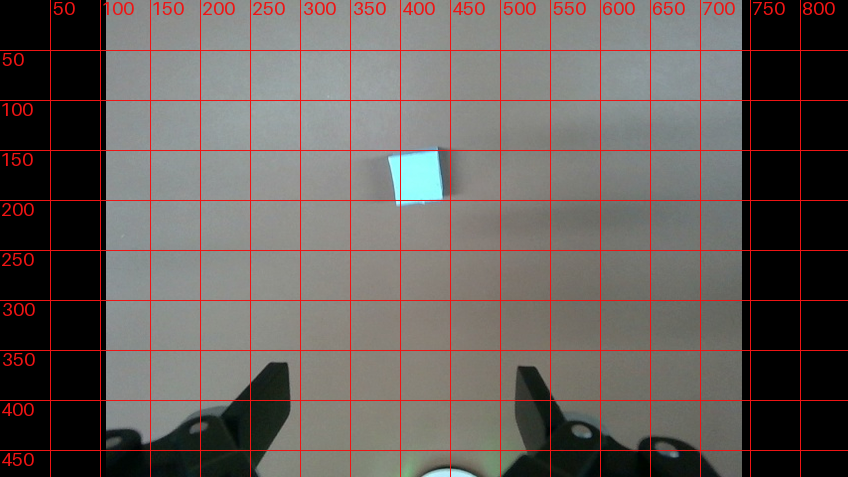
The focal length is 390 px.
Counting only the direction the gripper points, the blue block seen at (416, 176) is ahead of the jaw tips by 331 mm.
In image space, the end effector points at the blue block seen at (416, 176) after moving up.
